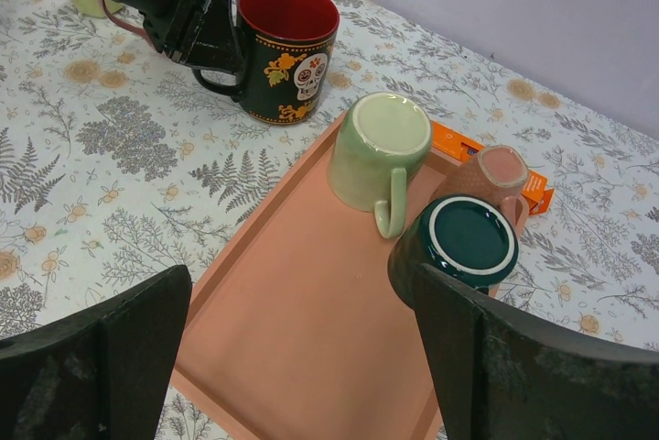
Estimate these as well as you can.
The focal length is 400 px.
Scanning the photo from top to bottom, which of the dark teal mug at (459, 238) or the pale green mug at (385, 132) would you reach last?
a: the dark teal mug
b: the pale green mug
a
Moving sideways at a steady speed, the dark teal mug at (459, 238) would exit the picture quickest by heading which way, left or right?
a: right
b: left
a
